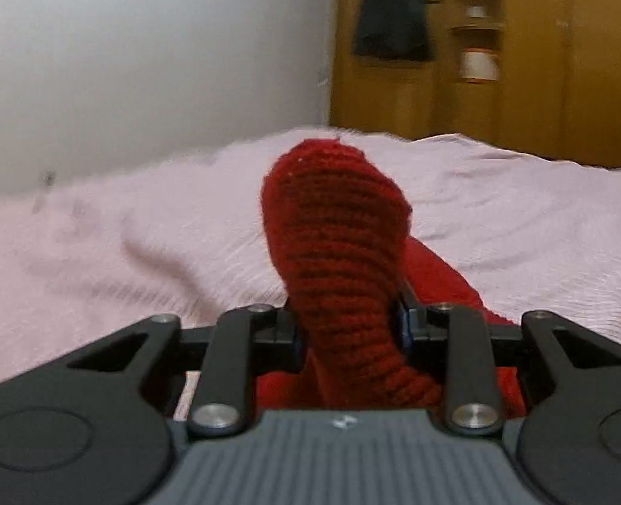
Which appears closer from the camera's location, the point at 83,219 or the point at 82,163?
the point at 83,219

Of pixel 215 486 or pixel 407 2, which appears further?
pixel 407 2

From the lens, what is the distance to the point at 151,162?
2.157 metres

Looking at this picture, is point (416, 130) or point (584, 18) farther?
point (416, 130)

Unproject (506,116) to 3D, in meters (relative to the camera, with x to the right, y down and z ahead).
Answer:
(1.167, -0.791, 2.372)

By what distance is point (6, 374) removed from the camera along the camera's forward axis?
0.293 meters

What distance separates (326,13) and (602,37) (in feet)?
6.969

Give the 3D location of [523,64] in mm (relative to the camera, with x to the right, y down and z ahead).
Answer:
(1244, -1070, 2209)

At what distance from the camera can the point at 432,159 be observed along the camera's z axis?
1.092 metres

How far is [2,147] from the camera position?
143.8 centimetres

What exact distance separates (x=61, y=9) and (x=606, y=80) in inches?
111.15

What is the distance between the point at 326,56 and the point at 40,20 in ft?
7.902

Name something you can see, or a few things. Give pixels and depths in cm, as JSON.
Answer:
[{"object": "dark garment", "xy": [391, 11], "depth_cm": 280.3}, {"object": "pink bed", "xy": [607, 243], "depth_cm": 54.8}]

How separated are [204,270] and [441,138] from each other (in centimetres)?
115.6

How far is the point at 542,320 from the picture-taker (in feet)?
0.283

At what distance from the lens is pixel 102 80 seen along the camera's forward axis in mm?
1759

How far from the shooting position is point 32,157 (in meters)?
1.571

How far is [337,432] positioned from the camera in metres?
0.058
